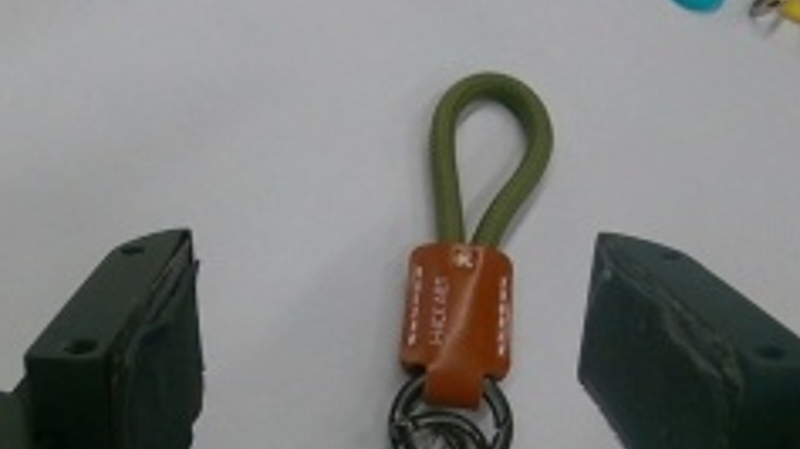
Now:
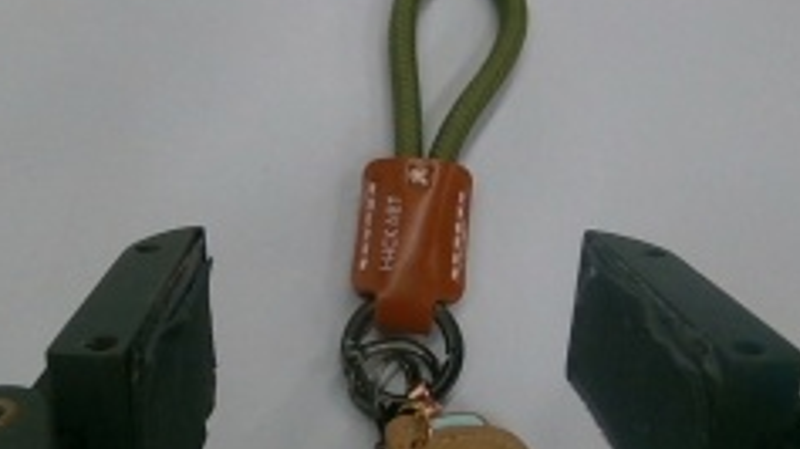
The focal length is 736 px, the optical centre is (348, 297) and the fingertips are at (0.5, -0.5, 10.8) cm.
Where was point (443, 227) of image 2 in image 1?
[489, 307]
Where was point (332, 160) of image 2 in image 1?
[378, 249]
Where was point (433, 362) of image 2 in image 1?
[481, 439]
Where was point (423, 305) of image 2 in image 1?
[472, 377]
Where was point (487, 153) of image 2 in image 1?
[523, 248]
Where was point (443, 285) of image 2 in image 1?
[491, 360]
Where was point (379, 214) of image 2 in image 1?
[426, 294]
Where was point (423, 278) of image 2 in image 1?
[471, 352]
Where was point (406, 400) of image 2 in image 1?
out of view
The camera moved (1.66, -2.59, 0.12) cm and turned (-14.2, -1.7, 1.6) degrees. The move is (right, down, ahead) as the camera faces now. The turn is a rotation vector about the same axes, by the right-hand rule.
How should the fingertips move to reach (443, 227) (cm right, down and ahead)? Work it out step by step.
Same point in image 1: (489, 307)
Lens distortion: small
With the camera's turn undone = (489, 307) rotated by (14.2, 1.7, -1.6) degrees = (514, 116)
Disparity in y = 116 - 227 = -111 px
Pixels from centre = 116 - 297 = -181 px
Depth = (focal length · move down - pixels from centre · move ahead) / disparity = (736 · (-2.59) - (-181) · 0.12) / (-111) = (-1906.24 - (-21.72)) / (-111) = -1884.52 / (-111) = 17.0 cm
Right of the camera = (x - centre x) · depth / focal length = (443 - 348) · 17.0 / 736 = 2.2 cm
Down from the camera = (y - centre y) · depth / focal length = (227 - 297) · 17.0 / 736 = -1.6 cm
From the fingertips = (right, down, depth) - fingertips = (2.2, -1.6, 17.0) - (0.5, -0.5, 10.8) = (1.7, -1.1, 6.2) cm
Would the fingertips close on that exact spot? no
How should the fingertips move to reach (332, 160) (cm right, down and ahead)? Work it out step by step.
Same point in image 1: (378, 249)
Lens distortion: small
With the camera's turn undone = (378, 249) rotated by (14.2, 1.7, -1.6) degrees = (398, 57)
Disparity in y = 57 - 160 = -103 px
Pixels from centre = 57 - 297 = -240 px
Depth = (focal length · move down - pixels from centre · move ahead) / disparity = (736 · (-2.59) - (-240) · 0.12) / (-103) = (-1906.24 - (-28.8)) / (-103) = -1877.44 / (-103) = 18.2 cm
Right of the camera = (x - centre x) · depth / focal length = (332 - 348) · 18.2 / 736 = -0.4 cm
Down from the camera = (y - centre y) · depth / focal length = (160 - 297) · 18.2 / 736 = -3.4 cm
From the fingertips = (right, down, depth) - fingertips = (-0.4, -3.4, 18.2) - (0.5, -0.5, 10.8) = (-0.9, -2.9, 7.4) cm
Would the fingertips close on that exact spot? no
